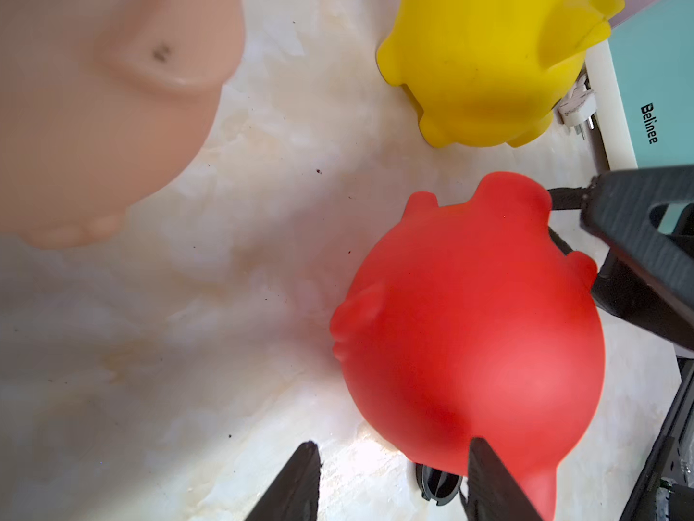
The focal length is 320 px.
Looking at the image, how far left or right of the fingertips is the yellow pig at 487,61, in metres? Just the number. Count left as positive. -0.051
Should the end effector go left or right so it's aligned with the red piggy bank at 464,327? right
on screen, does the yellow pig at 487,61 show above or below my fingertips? above
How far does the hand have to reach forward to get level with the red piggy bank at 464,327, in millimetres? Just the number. 21
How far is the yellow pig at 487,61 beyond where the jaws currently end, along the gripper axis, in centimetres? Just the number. 13.5
